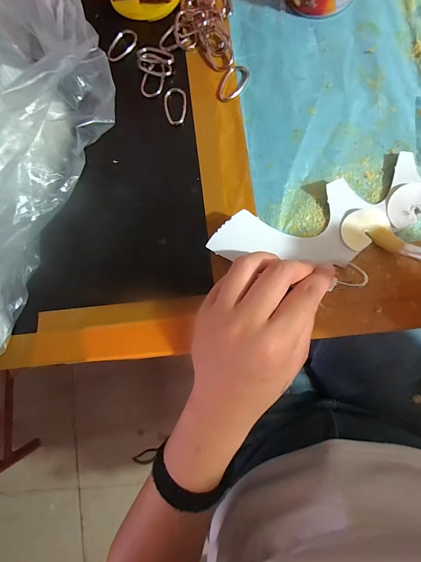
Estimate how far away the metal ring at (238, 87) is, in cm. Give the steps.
Edges: (242, 65), (222, 102)
Physical size: about 3.6 cm
Size in pixels = sqrt((242 - 222)^2 + (102 - 65)^2) = 42 px
Focal length: about 280 px
Depth = focal length * physical size / size in pixels = 280 * 3.6 / 42 = 24.0 cm
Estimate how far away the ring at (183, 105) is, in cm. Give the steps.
Edges: (175, 87), (175, 126)
Physical size: about 3.5 cm
Size in pixels = 126 - 87 = 39 px
Depth = focal length * physical size / size in pixels = 280 * 3.5 / 39 = 25.1 cm
